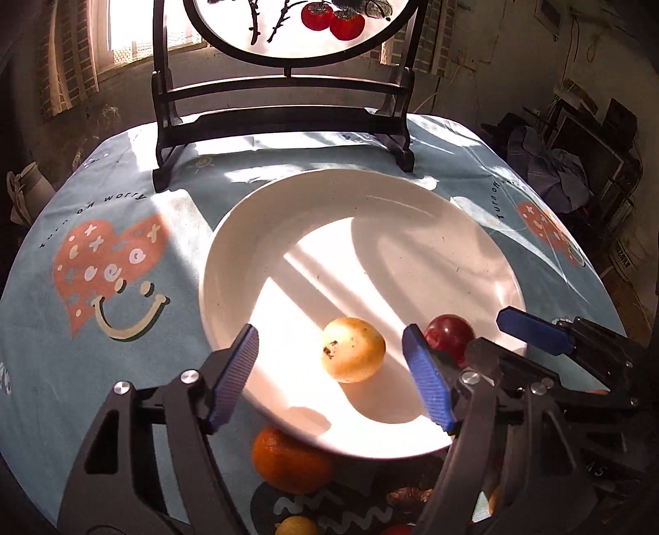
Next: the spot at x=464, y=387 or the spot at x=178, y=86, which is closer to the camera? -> spot at x=464, y=387
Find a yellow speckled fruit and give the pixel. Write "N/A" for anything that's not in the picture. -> x=353, y=349
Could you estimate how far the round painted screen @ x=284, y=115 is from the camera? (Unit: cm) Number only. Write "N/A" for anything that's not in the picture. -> 31.1
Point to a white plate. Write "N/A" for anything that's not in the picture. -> x=288, y=231
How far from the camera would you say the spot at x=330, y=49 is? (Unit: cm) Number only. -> 23.8
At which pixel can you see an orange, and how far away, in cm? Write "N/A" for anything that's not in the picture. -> x=288, y=461, 9.0 cm
